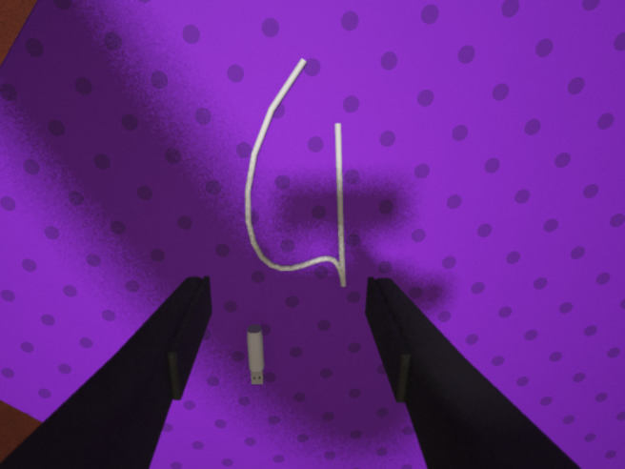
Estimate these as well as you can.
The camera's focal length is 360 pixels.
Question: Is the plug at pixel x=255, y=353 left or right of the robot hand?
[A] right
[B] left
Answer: B

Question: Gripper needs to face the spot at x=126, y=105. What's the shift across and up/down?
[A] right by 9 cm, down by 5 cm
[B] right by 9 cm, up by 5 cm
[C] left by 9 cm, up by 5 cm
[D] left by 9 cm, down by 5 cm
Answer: C

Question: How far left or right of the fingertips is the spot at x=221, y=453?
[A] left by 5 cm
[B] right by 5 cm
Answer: A

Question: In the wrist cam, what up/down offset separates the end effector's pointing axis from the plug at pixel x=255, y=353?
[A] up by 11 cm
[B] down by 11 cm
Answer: B

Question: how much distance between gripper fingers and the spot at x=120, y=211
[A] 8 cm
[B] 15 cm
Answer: B

